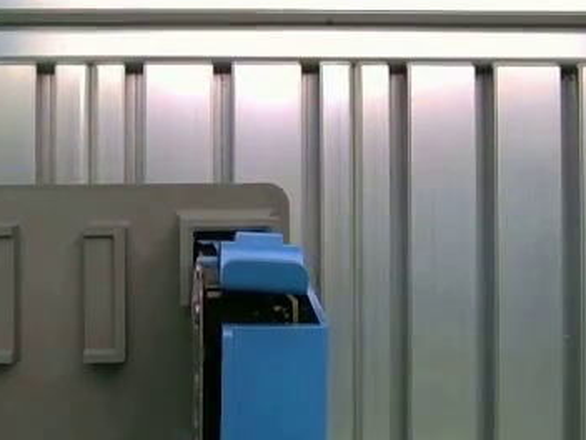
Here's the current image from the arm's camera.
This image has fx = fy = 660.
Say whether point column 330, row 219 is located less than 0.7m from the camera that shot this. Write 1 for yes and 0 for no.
1

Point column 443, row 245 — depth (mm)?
about 310mm

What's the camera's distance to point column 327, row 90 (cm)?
about 30.1cm

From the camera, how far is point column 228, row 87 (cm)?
about 29.5cm

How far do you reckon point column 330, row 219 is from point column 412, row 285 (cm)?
about 4.7cm

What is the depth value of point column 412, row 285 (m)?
about 0.306m

